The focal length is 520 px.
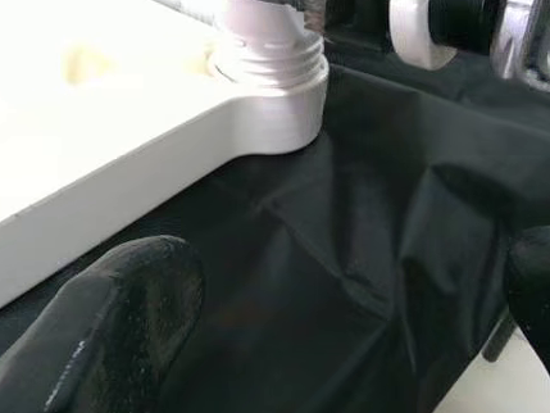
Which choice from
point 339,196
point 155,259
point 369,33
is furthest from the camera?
point 339,196

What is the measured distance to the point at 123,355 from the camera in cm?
6.9

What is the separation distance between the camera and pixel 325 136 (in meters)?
0.251

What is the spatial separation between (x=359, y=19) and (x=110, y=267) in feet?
0.381

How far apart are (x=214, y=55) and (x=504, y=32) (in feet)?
0.423

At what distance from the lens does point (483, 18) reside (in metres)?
0.138

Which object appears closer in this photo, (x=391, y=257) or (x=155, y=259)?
(x=155, y=259)

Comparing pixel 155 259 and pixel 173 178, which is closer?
pixel 155 259

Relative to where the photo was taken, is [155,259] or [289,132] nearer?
[155,259]

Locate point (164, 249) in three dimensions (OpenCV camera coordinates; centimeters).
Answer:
(-1.9, 0.7, 9.0)

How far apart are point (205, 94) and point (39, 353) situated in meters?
0.166

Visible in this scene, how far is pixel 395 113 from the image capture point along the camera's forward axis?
0.269m

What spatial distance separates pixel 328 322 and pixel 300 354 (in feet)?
0.053

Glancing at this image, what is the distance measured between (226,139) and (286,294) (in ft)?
0.260

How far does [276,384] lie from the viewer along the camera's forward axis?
0.154 metres

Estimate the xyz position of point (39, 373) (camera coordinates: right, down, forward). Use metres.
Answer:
(-0.027, 0.019, 0.060)

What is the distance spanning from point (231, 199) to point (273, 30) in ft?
0.228

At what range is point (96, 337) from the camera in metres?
0.064

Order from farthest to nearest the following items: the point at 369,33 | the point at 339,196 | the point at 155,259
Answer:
the point at 339,196 > the point at 369,33 > the point at 155,259

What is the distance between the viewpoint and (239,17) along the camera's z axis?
0.676 ft

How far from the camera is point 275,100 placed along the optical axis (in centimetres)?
22.1

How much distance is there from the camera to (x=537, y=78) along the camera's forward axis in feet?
0.468

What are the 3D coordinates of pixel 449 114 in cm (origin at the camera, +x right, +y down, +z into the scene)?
(9.2, -4.8, 26.8)
